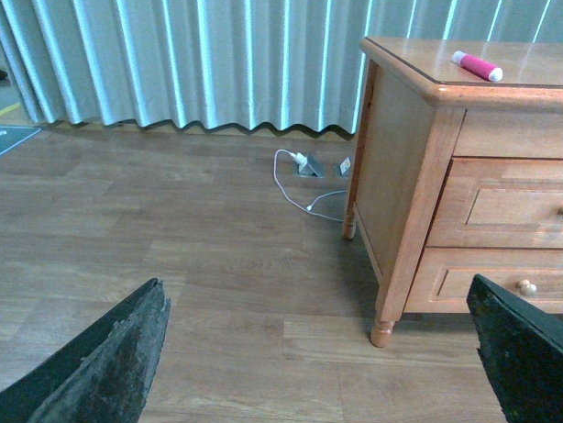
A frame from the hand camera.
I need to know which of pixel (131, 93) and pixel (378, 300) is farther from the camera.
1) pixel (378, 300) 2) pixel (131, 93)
2

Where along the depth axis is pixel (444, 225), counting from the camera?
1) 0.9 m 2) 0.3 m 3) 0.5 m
3

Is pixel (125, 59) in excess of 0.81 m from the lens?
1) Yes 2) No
1

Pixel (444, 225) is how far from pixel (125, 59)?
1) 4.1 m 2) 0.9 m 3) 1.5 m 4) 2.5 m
3

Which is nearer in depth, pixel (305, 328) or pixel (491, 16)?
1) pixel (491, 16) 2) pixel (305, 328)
2

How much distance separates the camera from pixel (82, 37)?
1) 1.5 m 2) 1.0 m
1

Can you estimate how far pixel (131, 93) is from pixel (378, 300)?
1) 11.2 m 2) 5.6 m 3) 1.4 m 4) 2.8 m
3

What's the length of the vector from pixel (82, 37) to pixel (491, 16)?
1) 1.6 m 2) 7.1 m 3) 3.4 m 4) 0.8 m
1

